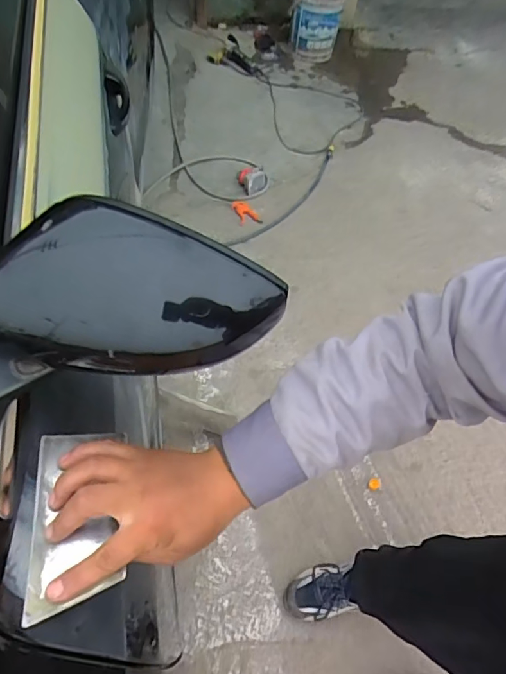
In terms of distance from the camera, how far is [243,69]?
256.9 centimetres

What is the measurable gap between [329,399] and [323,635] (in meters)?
0.957

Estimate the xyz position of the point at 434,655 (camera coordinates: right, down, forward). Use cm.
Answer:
(27.2, 47.8, 70.2)

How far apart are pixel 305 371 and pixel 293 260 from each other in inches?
56.18

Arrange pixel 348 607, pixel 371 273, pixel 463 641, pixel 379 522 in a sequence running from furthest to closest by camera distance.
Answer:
1. pixel 371 273
2. pixel 379 522
3. pixel 348 607
4. pixel 463 641

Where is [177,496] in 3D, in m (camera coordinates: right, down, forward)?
(-0.061, 0.128, 0.377)

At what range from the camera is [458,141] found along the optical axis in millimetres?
2237

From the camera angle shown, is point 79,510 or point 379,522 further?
point 379,522

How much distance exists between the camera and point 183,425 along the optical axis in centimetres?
131.6

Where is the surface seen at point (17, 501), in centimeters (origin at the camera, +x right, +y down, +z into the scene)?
(-18.8, 13.1, 37.3)

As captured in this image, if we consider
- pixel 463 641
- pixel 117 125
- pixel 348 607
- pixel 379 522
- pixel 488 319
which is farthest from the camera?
pixel 379 522

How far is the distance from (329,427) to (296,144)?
6.542 ft

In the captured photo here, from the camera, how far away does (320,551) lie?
47.43 inches

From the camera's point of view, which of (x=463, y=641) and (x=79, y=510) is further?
(x=463, y=641)

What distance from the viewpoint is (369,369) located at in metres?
0.383

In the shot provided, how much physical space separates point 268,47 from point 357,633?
103.83 inches

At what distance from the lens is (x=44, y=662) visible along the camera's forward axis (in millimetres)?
342

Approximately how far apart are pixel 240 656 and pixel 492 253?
5.480ft

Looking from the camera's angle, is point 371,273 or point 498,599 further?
point 371,273

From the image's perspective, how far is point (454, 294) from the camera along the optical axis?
0.361m

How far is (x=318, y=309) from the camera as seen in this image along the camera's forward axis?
5.431 feet

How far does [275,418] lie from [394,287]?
142.1 cm

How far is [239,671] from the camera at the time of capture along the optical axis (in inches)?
41.69
